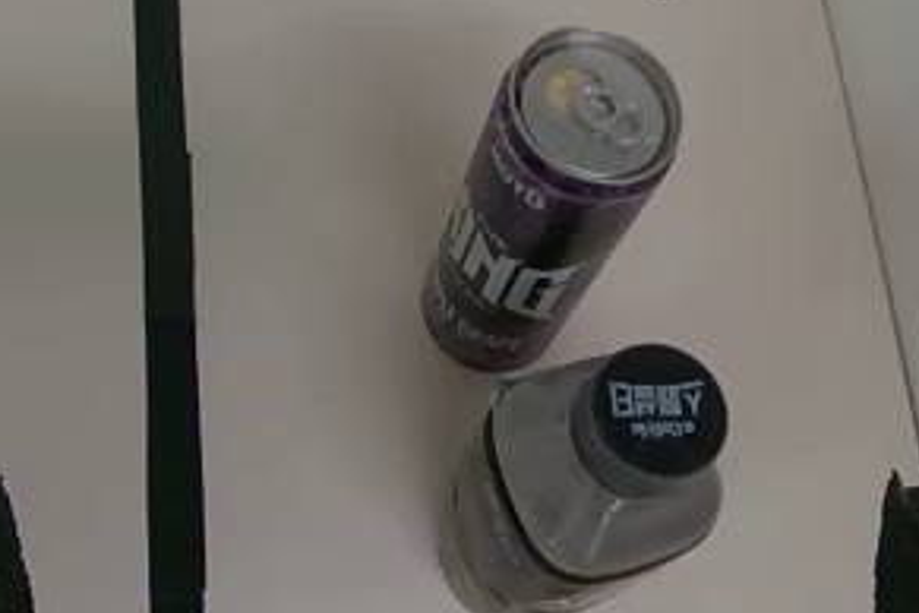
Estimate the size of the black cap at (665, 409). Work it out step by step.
Physical span: about 4.2 cm
Endpoints: (578, 447), (717, 387)
Apparent span = sqrt((717 - 578)^2 + (447 - 387)^2) = 151 px
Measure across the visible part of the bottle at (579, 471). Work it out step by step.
Physical span: about 6.7 cm
Endpoints: (552, 372), (613, 591)
Apparent span = sqrt((613 - 552)^2 + (591 - 372)^2) = 227 px
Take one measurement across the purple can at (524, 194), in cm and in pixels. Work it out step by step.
Physical span: about 5.2 cm
Endpoints: (469, 173), (622, 232)
Apparent span = sqrt((622 - 469)^2 + (232 - 173)^2) = 164 px
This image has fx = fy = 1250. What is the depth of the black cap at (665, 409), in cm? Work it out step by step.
Distance = focal length * physical span / apparent span = 1250 * 4.2 / 151 = 34.8 cm
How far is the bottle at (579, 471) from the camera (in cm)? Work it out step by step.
Distance = focal length * physical span / apparent span = 1250 * 6.7 / 227 = 36.9 cm
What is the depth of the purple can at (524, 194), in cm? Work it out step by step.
Distance = focal length * physical span / apparent span = 1250 * 5.2 / 164 = 39.6 cm
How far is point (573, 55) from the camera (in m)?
0.375
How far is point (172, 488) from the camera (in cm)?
45.4
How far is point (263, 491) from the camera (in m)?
0.462
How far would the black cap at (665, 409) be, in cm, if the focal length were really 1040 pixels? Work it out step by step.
Distance = focal length * physical span / apparent span = 1040 * 4.2 / 151 = 28.9 cm
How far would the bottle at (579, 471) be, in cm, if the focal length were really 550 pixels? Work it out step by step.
Distance = focal length * physical span / apparent span = 550 * 6.7 / 227 = 16.2 cm
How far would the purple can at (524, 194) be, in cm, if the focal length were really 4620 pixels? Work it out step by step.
Distance = focal length * physical span / apparent span = 4620 * 5.2 / 164 = 146.5 cm
